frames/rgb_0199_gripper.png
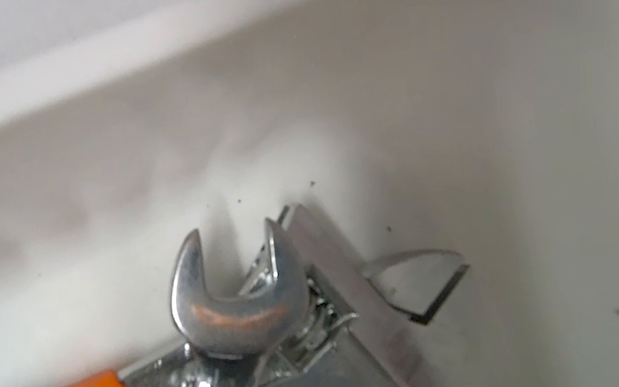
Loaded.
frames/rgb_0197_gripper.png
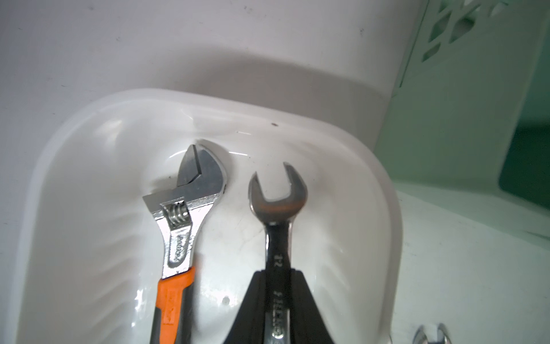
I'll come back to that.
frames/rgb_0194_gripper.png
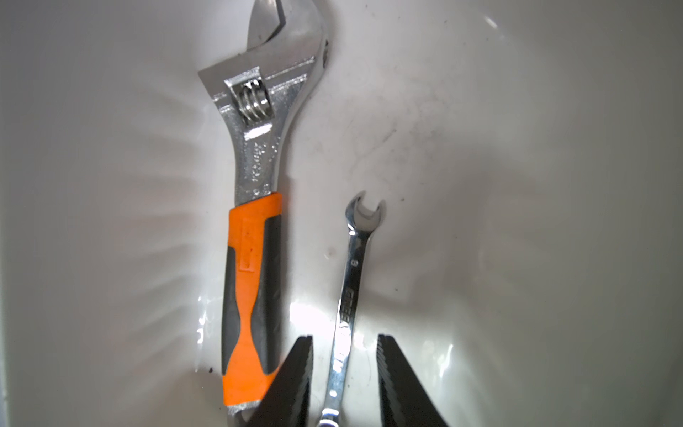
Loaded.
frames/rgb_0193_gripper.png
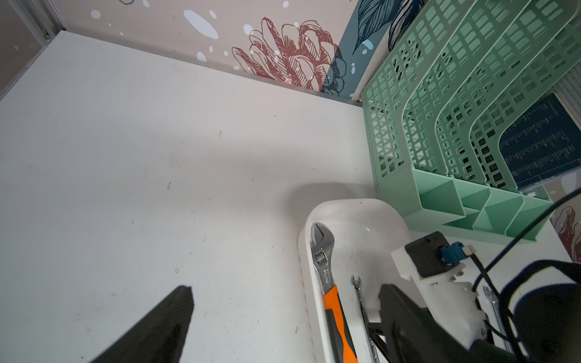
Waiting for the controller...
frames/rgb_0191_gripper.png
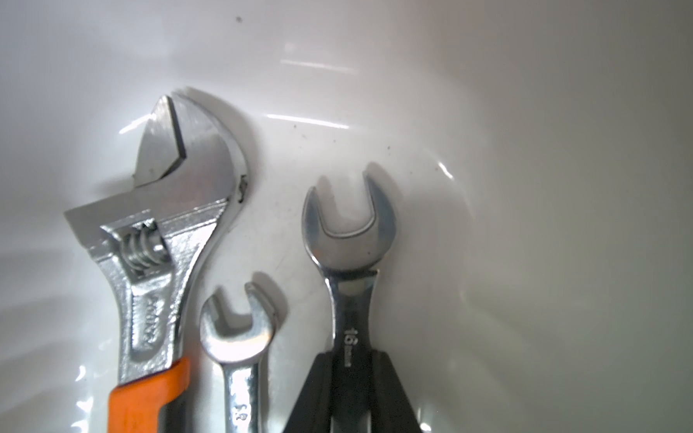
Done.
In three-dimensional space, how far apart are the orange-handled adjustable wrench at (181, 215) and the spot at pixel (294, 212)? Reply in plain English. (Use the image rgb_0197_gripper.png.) Approximately 8.7 centimeters.
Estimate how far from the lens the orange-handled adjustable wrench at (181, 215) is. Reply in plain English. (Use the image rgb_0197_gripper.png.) Maybe 13.3 centimeters.
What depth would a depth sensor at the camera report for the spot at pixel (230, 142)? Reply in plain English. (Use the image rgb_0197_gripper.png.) Close to 14.2 centimeters.
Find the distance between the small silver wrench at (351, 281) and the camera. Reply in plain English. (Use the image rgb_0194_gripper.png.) Looks like 11.5 centimeters.
